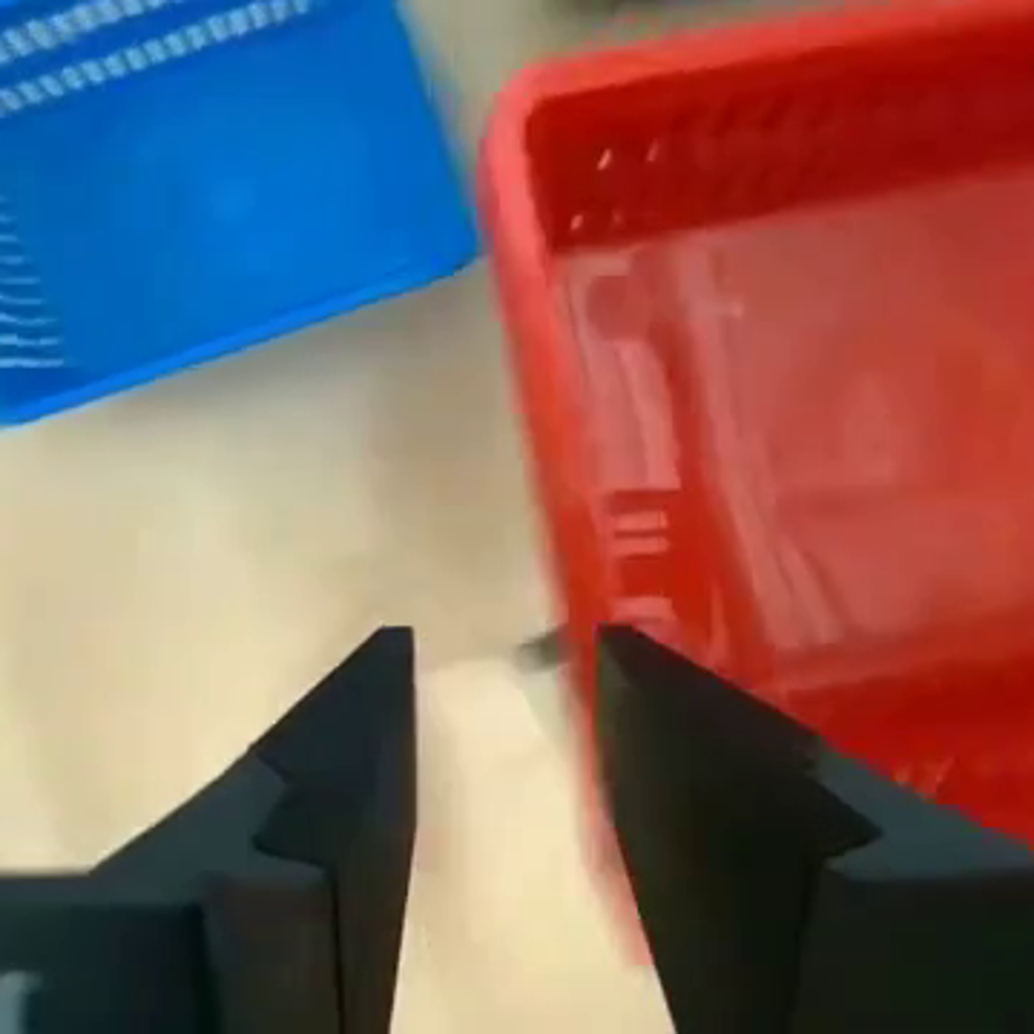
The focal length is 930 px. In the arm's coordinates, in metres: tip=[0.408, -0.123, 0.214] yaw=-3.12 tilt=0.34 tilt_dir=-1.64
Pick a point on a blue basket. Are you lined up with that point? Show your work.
Blue basket: at (173, 168)
Going straight down, the gripper lands at: (439, 555)
Gap right in the picture ≈ -0.093 m
Gap up in the picture ≈ 0.134 m
Picture right, in the arm's axes = (cos(yaw), sin(yaw)) = (cos(-3.12), sin(-3.12)) = (-1.000, -0.022)
Picture up, in the arm's axes = (-sin(yaw), cos(yaw)) = (0.022, -1.000)
Move = gap right * picture right + gap up * picture up = -0.093 * (-1.000, -0.022) + 0.134 * (0.022, -1.000) = (0.096, -0.132) m
Goal = tip + move = (0.408, -0.123) + (0.096, -0.132) = (0.504, -0.255) m
Distance to move = sqrt(0.096^2 + (-0.132)^2) = 0.163 m
Lined up (within 0.02 m)? 0.163 >= 0.02, so no
